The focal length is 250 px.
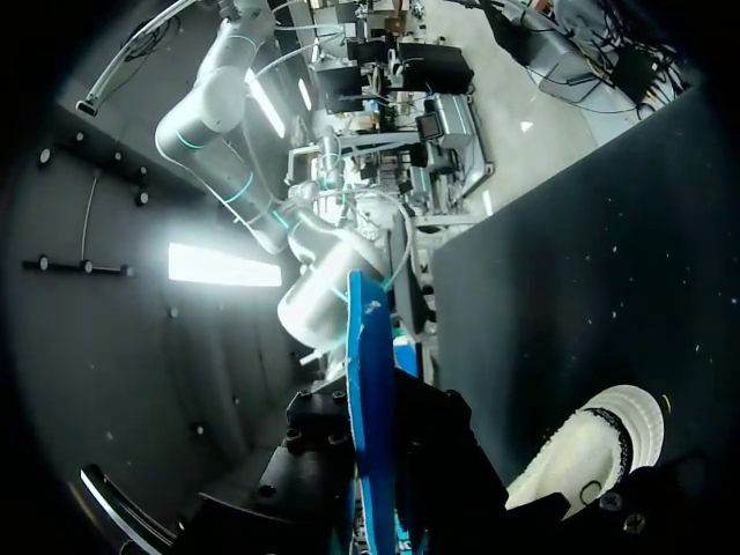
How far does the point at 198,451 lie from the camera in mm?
1693

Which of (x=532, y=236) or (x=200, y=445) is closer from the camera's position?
(x=532, y=236)

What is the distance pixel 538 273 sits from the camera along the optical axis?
19.8cm

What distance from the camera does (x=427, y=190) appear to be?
3.031m

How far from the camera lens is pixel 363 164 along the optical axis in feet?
11.046

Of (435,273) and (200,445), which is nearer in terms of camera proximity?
(435,273)

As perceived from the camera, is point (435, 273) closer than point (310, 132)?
Yes

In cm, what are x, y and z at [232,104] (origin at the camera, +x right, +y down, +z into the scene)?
(-25.3, -31.5, 28.7)

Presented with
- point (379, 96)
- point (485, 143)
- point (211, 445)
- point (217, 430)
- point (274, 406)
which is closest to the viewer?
point (485, 143)

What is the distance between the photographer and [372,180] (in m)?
3.536

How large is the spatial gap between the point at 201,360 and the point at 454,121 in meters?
3.340

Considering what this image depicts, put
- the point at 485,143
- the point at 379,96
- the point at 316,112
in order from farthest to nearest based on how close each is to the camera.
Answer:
the point at 316,112
the point at 379,96
the point at 485,143

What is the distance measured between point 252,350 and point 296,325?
3441 mm

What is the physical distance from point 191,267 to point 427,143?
2332 mm

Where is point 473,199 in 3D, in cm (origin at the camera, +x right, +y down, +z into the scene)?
(83.3, -72.2, 189.6)

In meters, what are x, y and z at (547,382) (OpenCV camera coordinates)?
(0.164, 0.095, 0.178)

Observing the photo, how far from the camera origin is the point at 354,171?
3.414 m

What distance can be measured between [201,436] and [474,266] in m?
3.157

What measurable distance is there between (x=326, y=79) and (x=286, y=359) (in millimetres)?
4234

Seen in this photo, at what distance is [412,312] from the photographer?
4.313ft

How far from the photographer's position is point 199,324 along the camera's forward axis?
216.5 centimetres

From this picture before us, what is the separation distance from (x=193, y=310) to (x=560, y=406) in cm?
288.8

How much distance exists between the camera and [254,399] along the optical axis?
3.048 m
